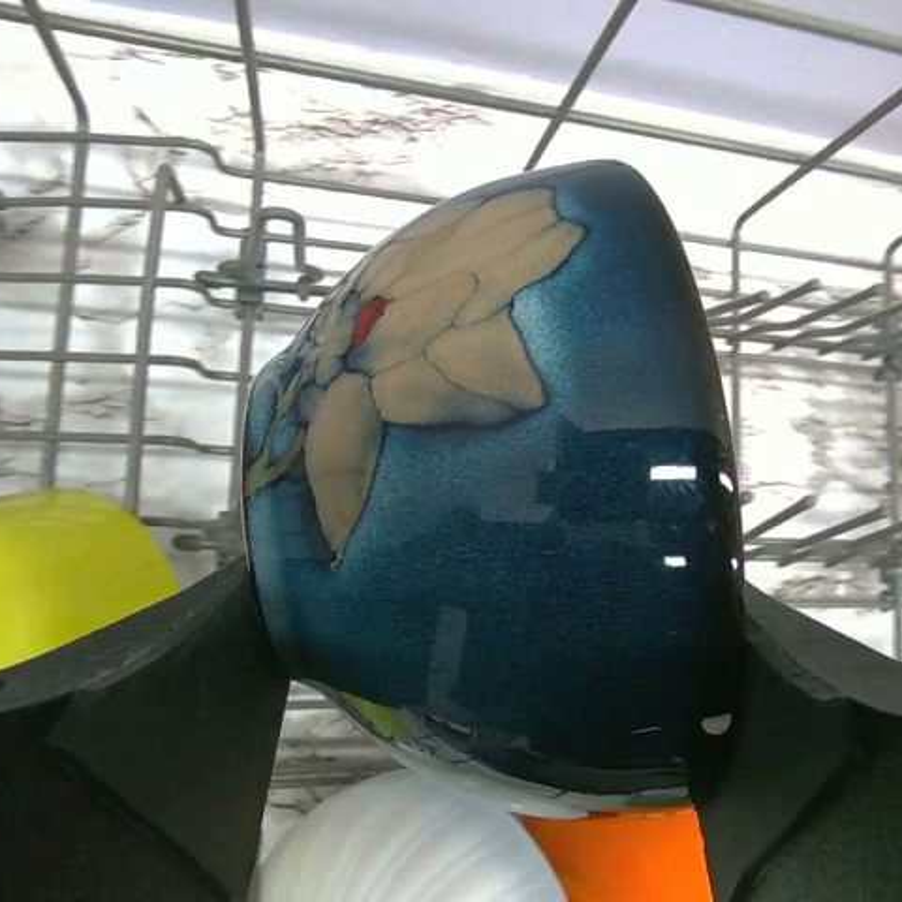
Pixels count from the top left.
Question: I'm curious how wide the blue-patterned bowl at 493,525 is. Give it in cm.
Answer: Roughly 7.4 cm.

